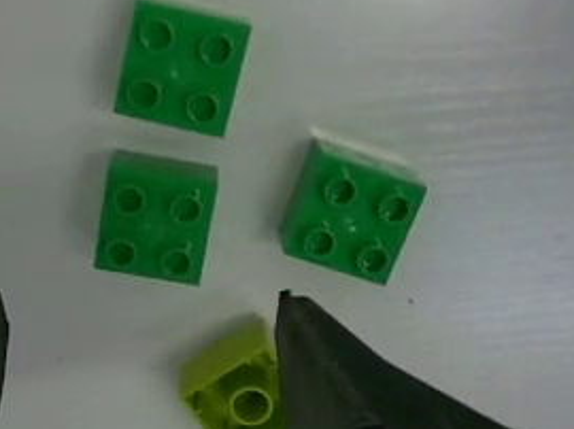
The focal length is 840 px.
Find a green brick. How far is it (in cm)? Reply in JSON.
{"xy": [183, 54], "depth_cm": 22.0}
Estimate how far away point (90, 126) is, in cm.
24.6
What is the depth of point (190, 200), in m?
0.233
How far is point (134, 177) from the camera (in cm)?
23.0
